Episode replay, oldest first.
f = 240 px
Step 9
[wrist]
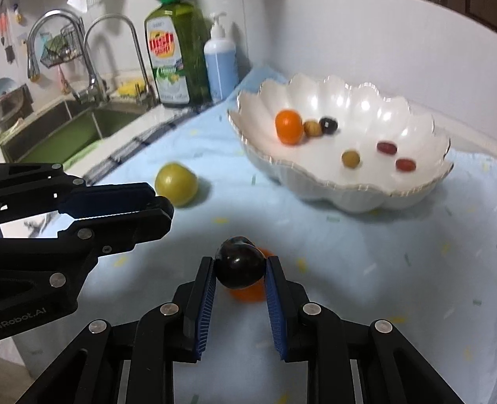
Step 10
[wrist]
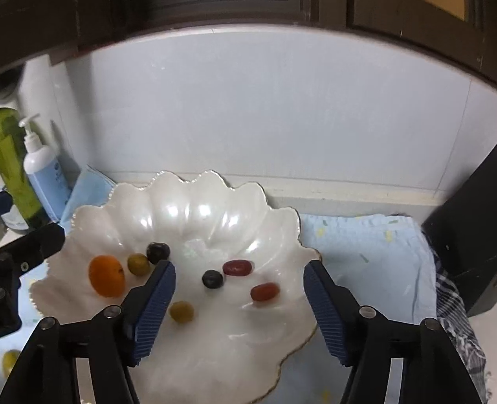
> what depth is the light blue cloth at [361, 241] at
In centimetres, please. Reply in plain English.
About 28.5 cm from the camera.
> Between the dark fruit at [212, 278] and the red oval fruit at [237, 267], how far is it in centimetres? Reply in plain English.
~2.9 cm
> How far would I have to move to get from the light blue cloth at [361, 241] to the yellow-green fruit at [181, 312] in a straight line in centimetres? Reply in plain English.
The distance is about 22.8 cm.
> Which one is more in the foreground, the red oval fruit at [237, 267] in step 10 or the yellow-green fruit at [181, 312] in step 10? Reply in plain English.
the yellow-green fruit
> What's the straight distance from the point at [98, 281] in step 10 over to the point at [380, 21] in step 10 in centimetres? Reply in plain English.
Estimated: 46.0 cm.
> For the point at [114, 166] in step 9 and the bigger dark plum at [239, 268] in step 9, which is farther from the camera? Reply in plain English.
Looks like the point at [114, 166] in step 9.
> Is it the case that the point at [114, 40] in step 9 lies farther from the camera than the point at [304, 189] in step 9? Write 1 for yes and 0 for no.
1
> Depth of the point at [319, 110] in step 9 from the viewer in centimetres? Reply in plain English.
Estimated at 36.6 cm.
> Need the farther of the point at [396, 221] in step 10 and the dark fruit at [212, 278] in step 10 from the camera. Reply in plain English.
The point at [396, 221] in step 10, it's more distant.
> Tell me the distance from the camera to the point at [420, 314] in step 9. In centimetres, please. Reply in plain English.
Approximately 15.2 cm.
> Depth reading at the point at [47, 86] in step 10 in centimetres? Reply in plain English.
Estimated at 23.6 cm.
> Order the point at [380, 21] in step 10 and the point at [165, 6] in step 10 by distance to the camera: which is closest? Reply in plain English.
the point at [380, 21] in step 10
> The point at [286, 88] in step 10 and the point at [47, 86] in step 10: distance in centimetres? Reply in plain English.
My estimate is 34.4 cm.
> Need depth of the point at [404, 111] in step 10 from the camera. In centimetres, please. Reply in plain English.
It's roughly 23.7 cm from the lens.
